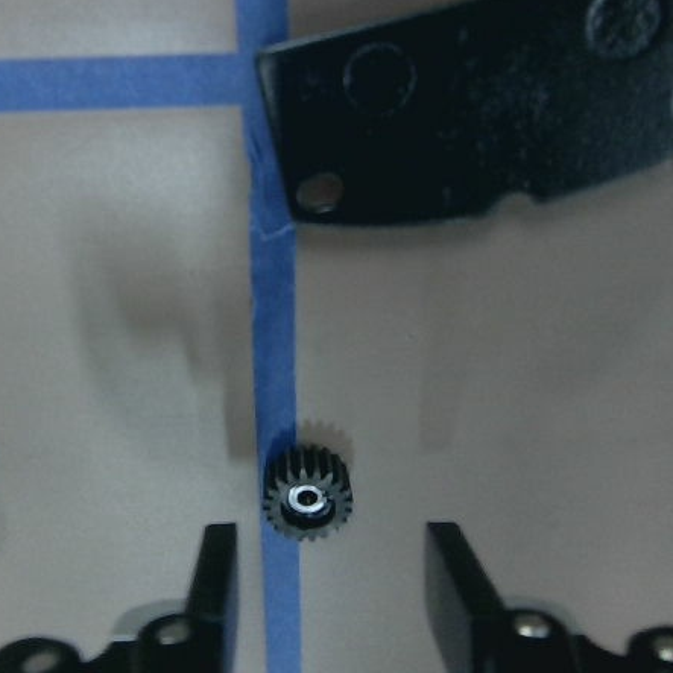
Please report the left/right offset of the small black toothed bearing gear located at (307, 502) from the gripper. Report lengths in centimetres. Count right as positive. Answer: -0.5
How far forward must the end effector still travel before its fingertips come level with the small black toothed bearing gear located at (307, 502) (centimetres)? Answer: 1.2
